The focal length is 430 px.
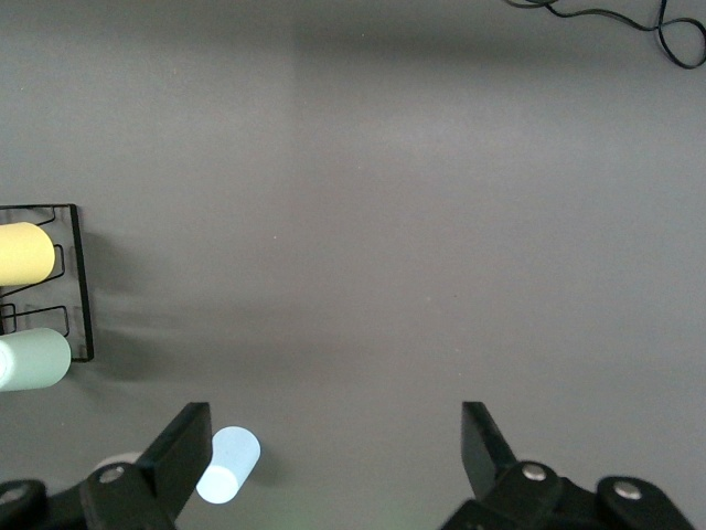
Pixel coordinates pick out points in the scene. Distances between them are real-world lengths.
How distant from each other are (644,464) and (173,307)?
0.736m

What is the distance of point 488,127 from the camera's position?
552mm

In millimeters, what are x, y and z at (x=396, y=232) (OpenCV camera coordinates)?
(55, -46, 579)

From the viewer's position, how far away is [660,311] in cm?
59.4

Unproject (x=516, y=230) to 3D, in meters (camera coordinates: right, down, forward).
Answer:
(0.217, -0.049, 0.576)

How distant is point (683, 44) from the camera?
53.0cm

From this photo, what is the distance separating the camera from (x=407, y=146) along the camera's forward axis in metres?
0.558

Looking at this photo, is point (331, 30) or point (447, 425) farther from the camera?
point (447, 425)

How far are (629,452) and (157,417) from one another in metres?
0.712

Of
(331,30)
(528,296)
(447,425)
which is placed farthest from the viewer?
(447,425)

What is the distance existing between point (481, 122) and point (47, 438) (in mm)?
784

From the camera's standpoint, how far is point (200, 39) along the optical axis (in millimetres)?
537

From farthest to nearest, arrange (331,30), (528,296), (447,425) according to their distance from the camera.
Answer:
1. (447,425)
2. (528,296)
3. (331,30)

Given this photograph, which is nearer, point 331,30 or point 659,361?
point 331,30

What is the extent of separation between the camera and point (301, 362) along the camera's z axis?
2.022 feet

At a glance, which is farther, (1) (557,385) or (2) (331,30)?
(1) (557,385)

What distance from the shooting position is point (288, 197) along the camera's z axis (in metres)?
0.572

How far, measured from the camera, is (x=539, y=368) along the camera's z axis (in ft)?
2.009

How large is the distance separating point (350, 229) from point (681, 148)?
446 mm

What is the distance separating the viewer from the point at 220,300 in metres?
0.601

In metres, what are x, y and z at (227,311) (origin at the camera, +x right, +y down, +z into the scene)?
(-0.182, 0.064, 0.604)

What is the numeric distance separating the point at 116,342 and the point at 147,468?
584 millimetres

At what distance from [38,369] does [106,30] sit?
426 mm
